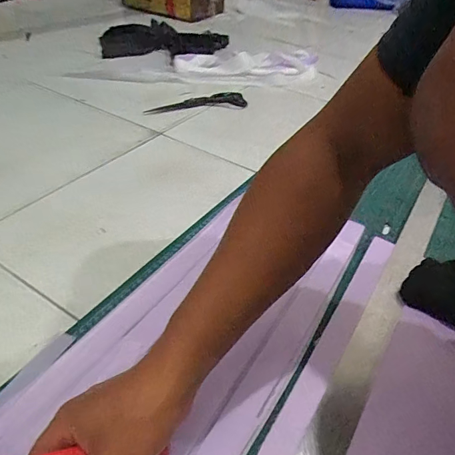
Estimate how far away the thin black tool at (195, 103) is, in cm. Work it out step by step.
Opposite edges: (145, 110), (248, 104)
True size across the view ~ 23.8 cm
Size in pixels = sqrt((248 - 145)**2 + (110 - 104)**2) = 103 px
Focal length ~ 390 px
Depth = focal length * true size / size in pixels = 390 * 23.8 / 103 = 90.1 cm
